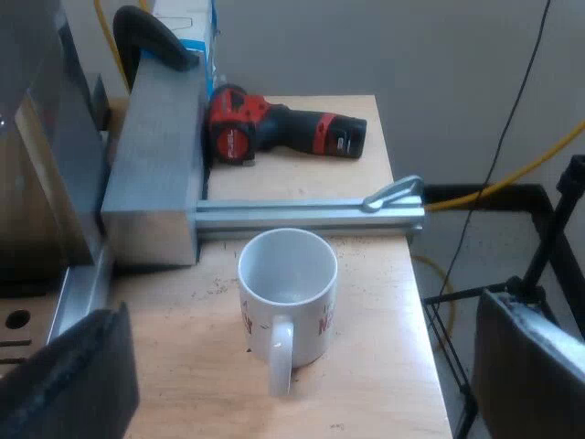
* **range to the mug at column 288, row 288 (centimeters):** 51.5
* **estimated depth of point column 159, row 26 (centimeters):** 68.2
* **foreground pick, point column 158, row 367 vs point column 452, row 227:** point column 158, row 367
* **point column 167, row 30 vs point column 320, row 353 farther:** point column 167, row 30
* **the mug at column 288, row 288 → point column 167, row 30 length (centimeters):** 37.4
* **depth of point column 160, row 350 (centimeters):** 50.1
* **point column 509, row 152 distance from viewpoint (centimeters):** 149.5
